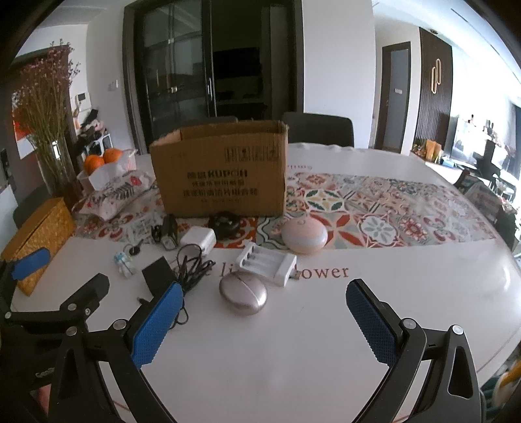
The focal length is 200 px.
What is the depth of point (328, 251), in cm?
29.8
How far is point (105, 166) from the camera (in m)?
0.366
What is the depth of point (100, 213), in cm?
33.7
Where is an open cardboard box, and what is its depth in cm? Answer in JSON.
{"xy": [221, 176], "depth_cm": 31.4}
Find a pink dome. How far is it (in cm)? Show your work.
Pixel: (304, 239)
Edges: (282, 241), (326, 228)
Apparent size = √((326 - 282)² + (241 - 228)²) = 46 px
Actual size ≈ 7.0 cm
Depth = focal length × actual size / apparent size = 200 × 7.0 / 46 = 30.4 cm
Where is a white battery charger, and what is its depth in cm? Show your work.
Pixel: (267, 264)
Edges: (242, 251), (299, 275)
Apparent size = √((299 - 242)² + (275 - 251)²) = 62 px
Actual size ≈ 8.6 cm
Depth = focal length × actual size / apparent size = 200 × 8.6 / 62 = 27.7 cm
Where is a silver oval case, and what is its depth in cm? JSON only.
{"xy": [243, 298], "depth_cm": 21.2}
